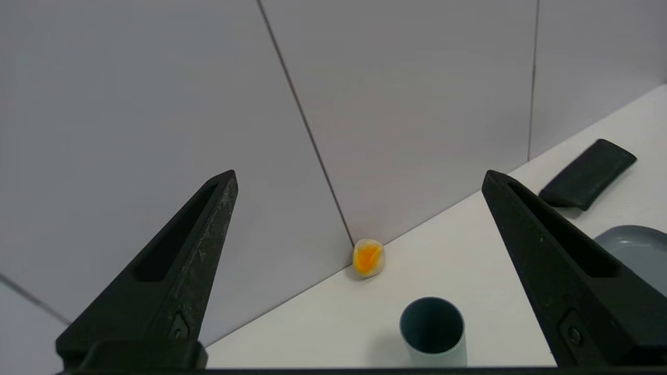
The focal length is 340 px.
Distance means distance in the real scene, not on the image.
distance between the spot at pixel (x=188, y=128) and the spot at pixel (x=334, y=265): 13.7 inches
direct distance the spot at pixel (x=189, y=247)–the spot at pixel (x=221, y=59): 13.8 inches
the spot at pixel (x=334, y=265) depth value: 24.3 inches
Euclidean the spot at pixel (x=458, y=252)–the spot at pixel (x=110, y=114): 21.2 inches
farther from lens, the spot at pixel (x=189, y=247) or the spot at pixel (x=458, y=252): The spot at pixel (x=458, y=252)
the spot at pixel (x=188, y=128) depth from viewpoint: 15.9 inches
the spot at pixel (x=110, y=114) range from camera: 14.3 inches
